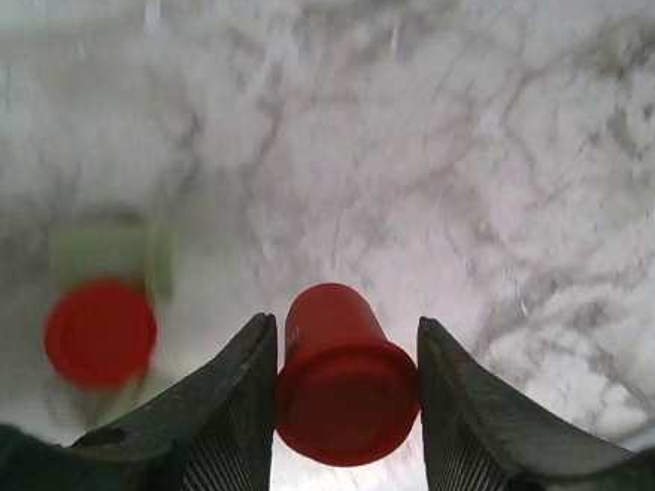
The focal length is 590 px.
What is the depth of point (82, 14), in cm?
24.4
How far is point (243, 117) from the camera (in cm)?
26.3
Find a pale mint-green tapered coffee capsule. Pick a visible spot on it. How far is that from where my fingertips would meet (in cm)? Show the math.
Where the fingertips would meet: at (333, 329), depth ≈ 15.0 cm
Pale mint-green tapered coffee capsule: at (135, 252), depth ≈ 21.1 cm
Ahead = object depth - fingertip depth = 21.1 - 15.0 = 6.1 cm
Right of the fingertips ≈ -7.4 cm
Down from the fingertips ≈ -2.0 cm
Straight-line distance = √(ahead² + right² + down²) = √(6.1² + (-7.4)² + (-2.0)²) = 9.8 cm
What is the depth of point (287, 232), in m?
0.264
